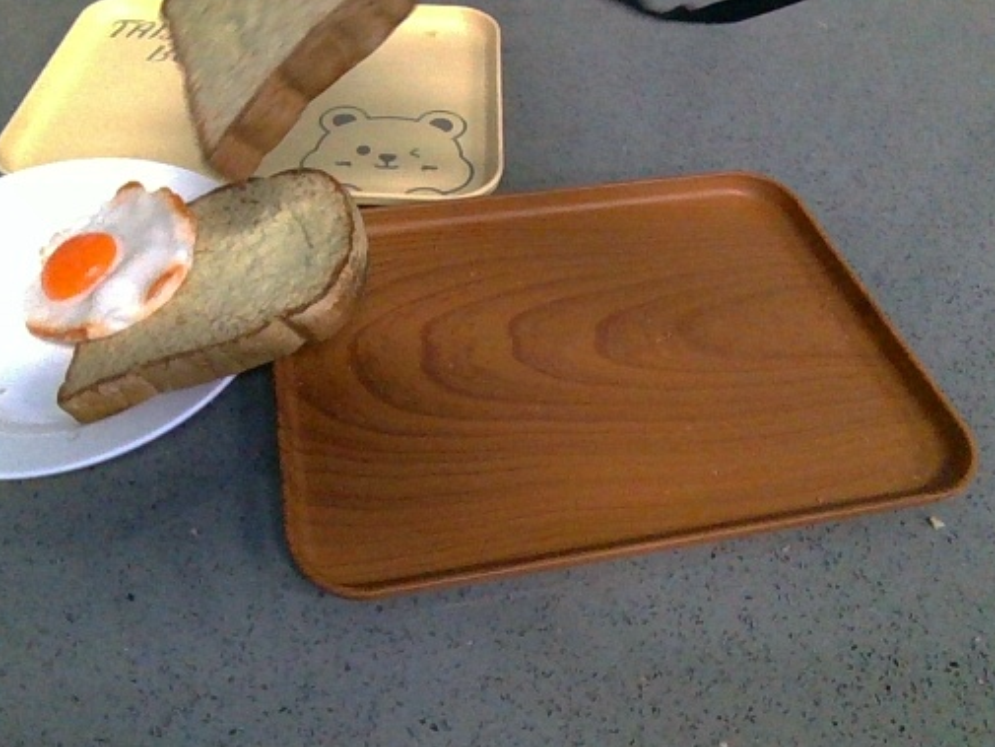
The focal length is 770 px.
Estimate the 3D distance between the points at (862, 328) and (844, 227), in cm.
8.6
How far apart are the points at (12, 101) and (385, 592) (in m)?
0.424
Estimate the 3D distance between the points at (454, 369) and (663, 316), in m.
0.119
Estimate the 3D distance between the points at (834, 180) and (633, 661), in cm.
34.8
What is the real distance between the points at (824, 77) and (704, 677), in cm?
46.4
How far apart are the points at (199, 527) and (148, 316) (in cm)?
9.8
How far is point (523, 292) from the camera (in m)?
0.401
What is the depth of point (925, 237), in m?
0.458
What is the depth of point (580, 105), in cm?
53.0
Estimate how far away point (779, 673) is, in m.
0.296
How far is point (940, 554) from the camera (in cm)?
33.1
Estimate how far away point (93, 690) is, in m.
0.288
